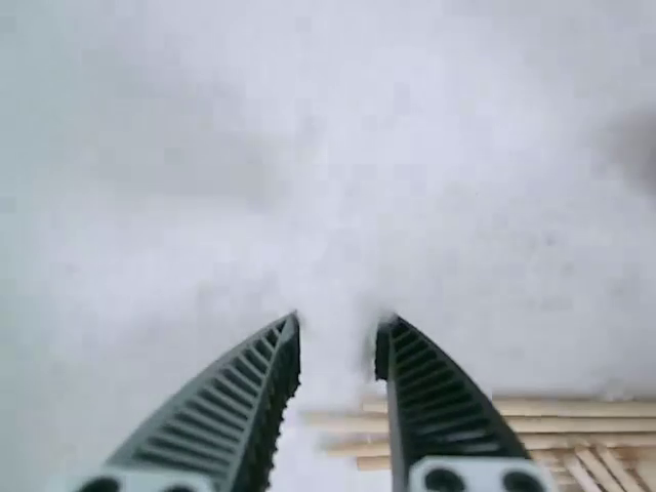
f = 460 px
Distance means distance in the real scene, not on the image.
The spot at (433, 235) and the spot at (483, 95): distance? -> About 5.3 centimeters
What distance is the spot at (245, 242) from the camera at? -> About 17.7 centimeters
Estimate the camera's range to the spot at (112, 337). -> About 18.3 centimeters
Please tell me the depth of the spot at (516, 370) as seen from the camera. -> About 18.8 centimeters
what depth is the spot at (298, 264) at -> About 17.9 centimeters
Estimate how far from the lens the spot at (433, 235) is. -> About 17.7 centimeters
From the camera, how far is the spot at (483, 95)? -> About 16.8 centimeters
